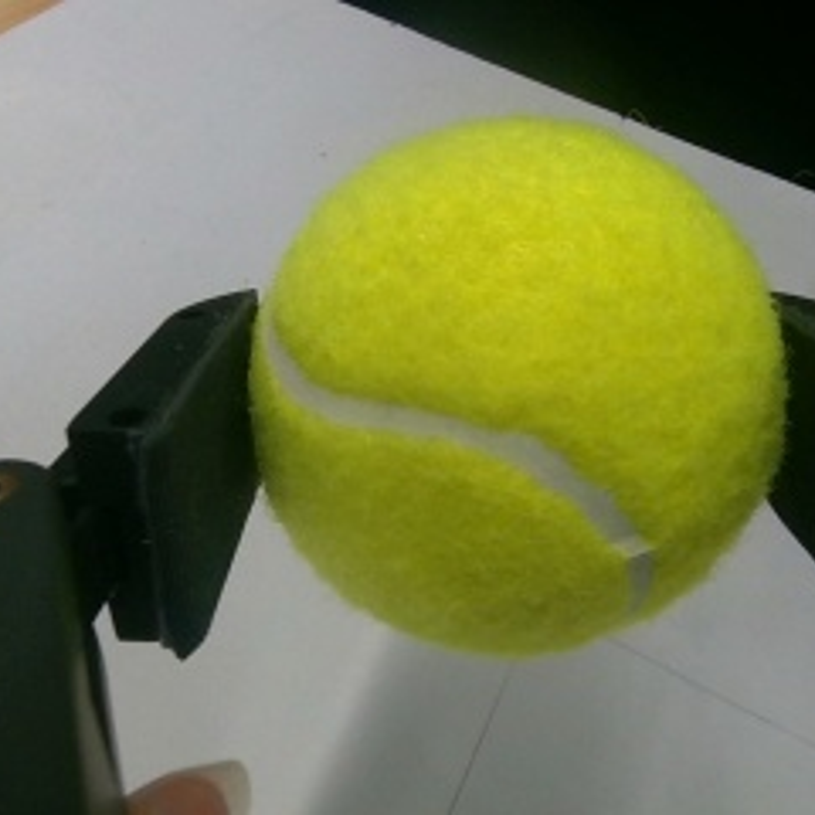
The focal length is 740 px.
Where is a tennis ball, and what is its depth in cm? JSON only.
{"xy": [514, 375], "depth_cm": 7.1}
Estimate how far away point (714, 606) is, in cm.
21.2
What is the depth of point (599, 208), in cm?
7.7
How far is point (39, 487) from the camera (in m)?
0.071
